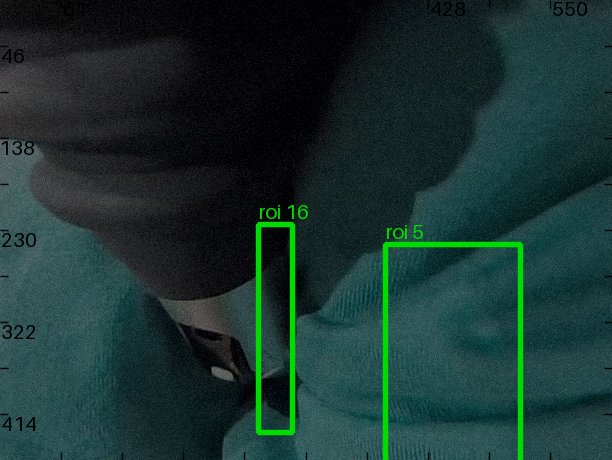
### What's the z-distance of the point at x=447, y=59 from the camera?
I'd say 6.1 centimetres.

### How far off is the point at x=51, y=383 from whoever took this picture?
The point at x=51, y=383 sits about 7.8 centimetres away.

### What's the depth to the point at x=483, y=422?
Its depth is about 6.3 centimetres.

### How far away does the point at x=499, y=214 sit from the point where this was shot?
6.2 centimetres from the camera.

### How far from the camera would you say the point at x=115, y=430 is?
Looks like 7.9 centimetres.

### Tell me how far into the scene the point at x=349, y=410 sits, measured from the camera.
It's 7.4 centimetres away.

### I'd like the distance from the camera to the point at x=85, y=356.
Maybe 7.6 centimetres.

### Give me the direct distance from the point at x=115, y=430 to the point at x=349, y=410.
Close to 4.4 centimetres.

